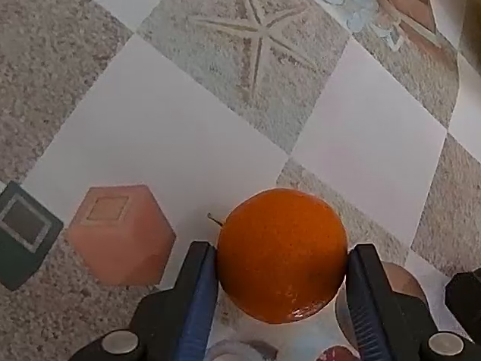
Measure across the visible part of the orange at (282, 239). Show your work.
True size ≈ 3.4 cm
Opposite edges: (282, 188), (282, 322)
Size in pixels = 322 − 188 = 134 px
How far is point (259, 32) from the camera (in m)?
0.17
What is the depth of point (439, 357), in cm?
6.9
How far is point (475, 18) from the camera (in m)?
0.27
